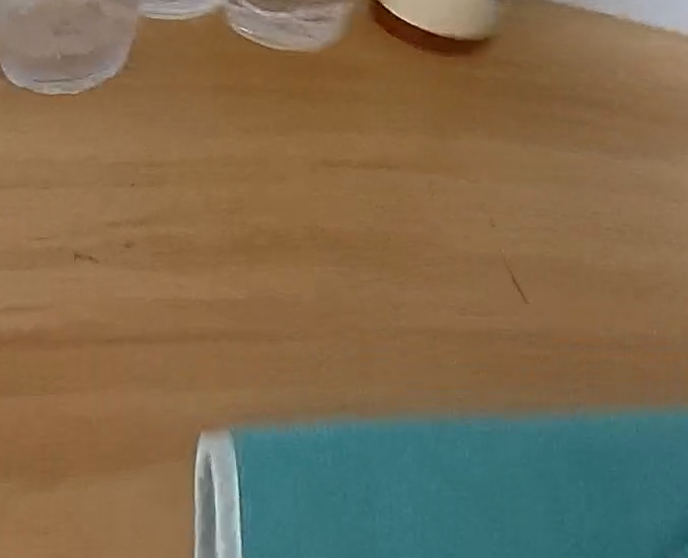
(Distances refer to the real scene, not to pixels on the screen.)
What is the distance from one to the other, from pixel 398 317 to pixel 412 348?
14mm

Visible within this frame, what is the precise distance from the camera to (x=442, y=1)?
35.4 cm

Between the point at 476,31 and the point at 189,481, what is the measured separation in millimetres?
269

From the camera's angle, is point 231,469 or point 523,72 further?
point 523,72

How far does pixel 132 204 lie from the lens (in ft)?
0.926

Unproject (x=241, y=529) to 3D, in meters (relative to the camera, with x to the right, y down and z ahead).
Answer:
(-0.030, 0.073, 0.212)

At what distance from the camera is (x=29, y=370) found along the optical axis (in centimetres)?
23.4

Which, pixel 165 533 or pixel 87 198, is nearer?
pixel 165 533

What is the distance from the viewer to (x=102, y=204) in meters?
0.280

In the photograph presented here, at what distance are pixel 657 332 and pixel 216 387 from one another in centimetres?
18.5

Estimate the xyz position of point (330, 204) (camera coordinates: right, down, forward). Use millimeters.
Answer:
(-5, -30, 301)

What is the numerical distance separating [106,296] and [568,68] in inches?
11.19

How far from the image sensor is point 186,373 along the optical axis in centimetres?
24.5

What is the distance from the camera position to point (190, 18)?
358 mm

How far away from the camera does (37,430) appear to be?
22.2cm

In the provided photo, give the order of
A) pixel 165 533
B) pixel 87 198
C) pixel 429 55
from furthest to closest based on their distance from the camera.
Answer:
pixel 429 55 > pixel 87 198 > pixel 165 533

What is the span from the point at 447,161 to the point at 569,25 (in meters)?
0.174

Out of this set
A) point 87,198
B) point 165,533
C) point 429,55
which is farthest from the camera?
point 429,55

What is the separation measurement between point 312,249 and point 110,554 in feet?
0.442

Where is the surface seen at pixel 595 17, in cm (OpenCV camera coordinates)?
(16.0, -17.4, 44.8)

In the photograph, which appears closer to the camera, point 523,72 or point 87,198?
point 87,198

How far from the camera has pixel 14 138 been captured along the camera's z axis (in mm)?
292

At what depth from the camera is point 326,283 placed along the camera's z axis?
10.94 inches
